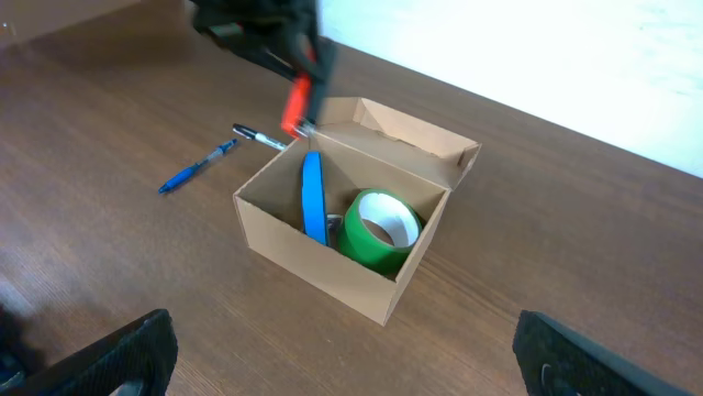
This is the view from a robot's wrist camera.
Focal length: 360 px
Compared with the fingertips, the blue magnetic whiteboard duster sits off to the side by 0.041 m left.
To be level with the green tape roll, the gripper must still advance 0.326 m.
The left/right displacement of the green tape roll relative to the tool tip is 0.034 m right.
The fingertips would draw even with the blue magnetic whiteboard duster after a forward move of 0.301 m.
